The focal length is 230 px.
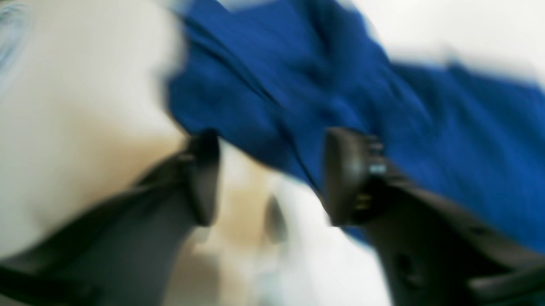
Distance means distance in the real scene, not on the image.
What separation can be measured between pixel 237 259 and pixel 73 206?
4.89 inches

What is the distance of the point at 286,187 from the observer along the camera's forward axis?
0.549 ft

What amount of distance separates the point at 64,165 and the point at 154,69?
0.100m

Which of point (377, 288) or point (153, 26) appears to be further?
point (153, 26)

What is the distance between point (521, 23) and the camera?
19.2 centimetres

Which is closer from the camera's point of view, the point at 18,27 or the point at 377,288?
the point at 377,288

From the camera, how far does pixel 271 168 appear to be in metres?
0.173

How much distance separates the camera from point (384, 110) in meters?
0.173

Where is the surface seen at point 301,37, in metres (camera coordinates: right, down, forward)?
(0.021, -0.100, 0.194)

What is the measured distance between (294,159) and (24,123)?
22.4 centimetres

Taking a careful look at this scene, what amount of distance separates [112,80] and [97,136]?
4.9cm

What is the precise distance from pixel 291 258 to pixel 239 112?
11.2 centimetres

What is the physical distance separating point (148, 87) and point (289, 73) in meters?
0.115

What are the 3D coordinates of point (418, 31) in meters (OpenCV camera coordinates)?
(0.120, -0.106, 0.195)

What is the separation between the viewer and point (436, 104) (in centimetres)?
17.7

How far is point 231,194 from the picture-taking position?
0.168 m

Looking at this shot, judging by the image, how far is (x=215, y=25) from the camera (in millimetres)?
200

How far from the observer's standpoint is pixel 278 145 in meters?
0.174

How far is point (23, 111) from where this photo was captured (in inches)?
7.50

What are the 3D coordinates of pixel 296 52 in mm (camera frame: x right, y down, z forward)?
(16, -85, 190)
